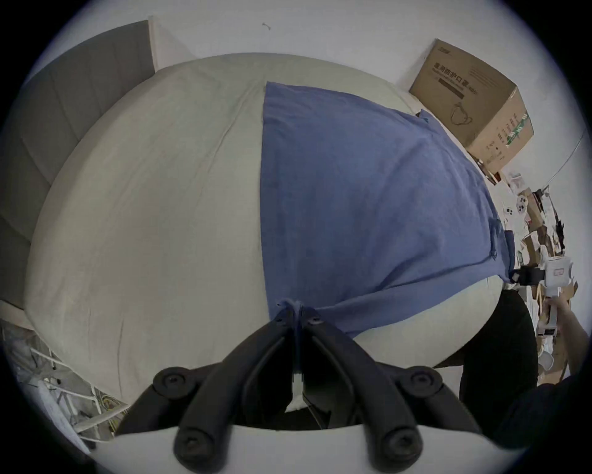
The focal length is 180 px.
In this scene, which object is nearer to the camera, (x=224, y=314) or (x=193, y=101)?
(x=224, y=314)

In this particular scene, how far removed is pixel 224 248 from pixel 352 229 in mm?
125

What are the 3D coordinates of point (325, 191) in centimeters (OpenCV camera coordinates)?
(3.2, -5.0, 18.6)

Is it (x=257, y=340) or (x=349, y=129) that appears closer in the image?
(x=257, y=340)

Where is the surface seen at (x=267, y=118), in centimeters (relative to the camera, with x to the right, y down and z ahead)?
(-4.4, -18.1, 22.5)

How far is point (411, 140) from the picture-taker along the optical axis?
297mm

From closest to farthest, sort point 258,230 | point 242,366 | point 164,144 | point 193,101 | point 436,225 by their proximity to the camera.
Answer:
point 242,366, point 258,230, point 164,144, point 436,225, point 193,101

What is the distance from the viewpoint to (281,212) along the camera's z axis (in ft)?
0.55

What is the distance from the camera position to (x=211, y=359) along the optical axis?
10.5cm

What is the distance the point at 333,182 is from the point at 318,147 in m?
0.06

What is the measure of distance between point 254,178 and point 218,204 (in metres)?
0.05

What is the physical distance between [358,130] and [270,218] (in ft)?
0.77

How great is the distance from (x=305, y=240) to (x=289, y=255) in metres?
0.02

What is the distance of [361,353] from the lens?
0.197 feet

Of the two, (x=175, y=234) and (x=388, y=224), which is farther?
(x=388, y=224)

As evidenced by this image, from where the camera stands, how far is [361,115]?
0.958 ft

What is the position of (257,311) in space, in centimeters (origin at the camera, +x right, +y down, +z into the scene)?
(-3.0, 5.8, 12.8)

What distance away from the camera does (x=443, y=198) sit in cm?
23.5

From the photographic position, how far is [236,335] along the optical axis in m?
0.12

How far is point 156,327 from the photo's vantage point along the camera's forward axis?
10.3 cm

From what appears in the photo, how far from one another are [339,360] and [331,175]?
0.613ft

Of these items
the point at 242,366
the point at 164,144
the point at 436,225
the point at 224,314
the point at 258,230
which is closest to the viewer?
the point at 242,366

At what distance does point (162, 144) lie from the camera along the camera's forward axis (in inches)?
7.02
